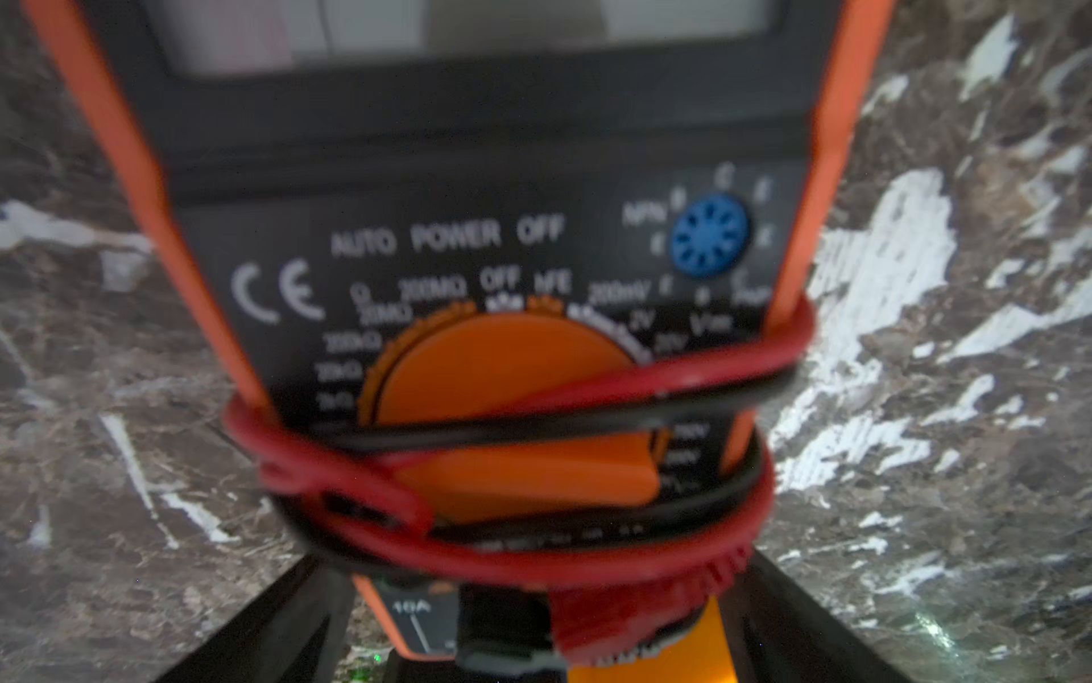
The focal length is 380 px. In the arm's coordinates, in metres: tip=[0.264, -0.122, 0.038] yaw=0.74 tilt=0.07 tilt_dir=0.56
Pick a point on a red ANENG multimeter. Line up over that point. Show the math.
Red ANENG multimeter: at (479, 214)
Going straight down, the gripper lands at: (534, 557)
Offset right in the image: about -0.006 m
Offset up in the image: about 0.081 m
Image right, in the arm's axes = (cos(yaw), sin(yaw)) = (cos(0.74), sin(0.74)) = (0.738, 0.674)
Image up, in the arm's axes = (-sin(yaw), cos(yaw)) = (-0.674, 0.738)
Move = offset right * image right + offset up * image up = -0.006 * (0.738, 0.674) + 0.081 * (-0.674, 0.738) = (-0.059, 0.056) m
New position = tip + move = (0.264, -0.122) + (-0.059, 0.056) = (0.205, -0.066) m
Distance to move = sqrt((-0.059)^2 + 0.056^2) = 0.081 m
Already lined up (within 0.02 m)? 0.081 >= 0.02, so no
